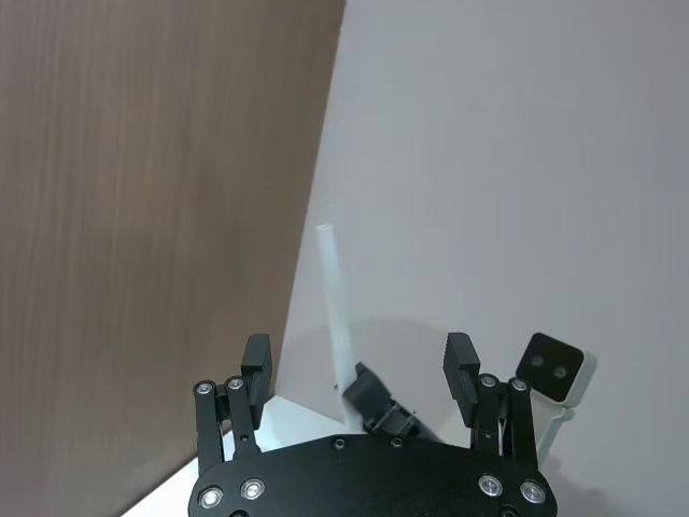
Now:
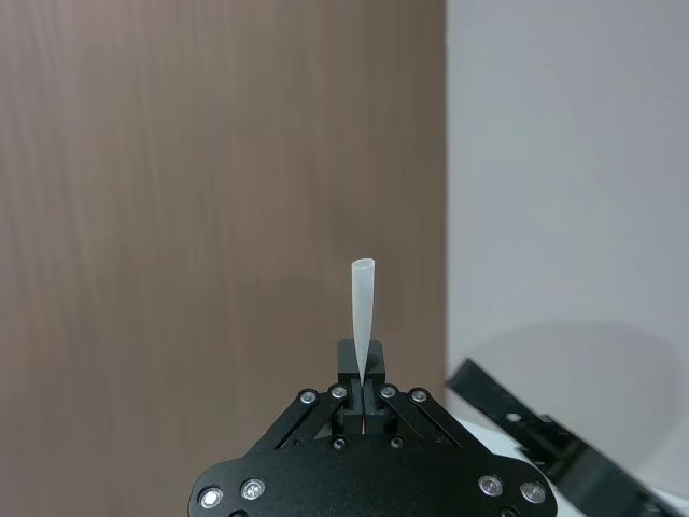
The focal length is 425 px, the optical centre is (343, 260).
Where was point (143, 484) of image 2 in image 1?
out of view
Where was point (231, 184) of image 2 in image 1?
[96, 125]
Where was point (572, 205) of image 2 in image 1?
[412, 220]
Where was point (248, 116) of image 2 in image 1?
[128, 57]
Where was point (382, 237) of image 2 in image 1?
[243, 215]
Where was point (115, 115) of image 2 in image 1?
out of view
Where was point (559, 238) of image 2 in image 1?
[397, 247]
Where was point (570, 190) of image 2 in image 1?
[413, 207]
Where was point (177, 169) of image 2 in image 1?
[31, 91]
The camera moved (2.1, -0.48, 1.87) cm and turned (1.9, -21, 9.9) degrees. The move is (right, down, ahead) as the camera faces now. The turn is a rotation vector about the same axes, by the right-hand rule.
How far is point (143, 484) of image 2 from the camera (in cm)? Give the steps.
In image 1: out of view, so can't triangulate
Estimated depth: about 36.1 cm
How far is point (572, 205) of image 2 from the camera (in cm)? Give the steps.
In image 1: (412, 220)
Lens distortion: small
With the camera's turn undone = (412, 220) rotated by (-1.9, 21, -9.9) degrees = (581, 202)
Disparity in x = 581 - 572 = 9 px, too small to triangulate
Estimated depth: about 60.0 cm
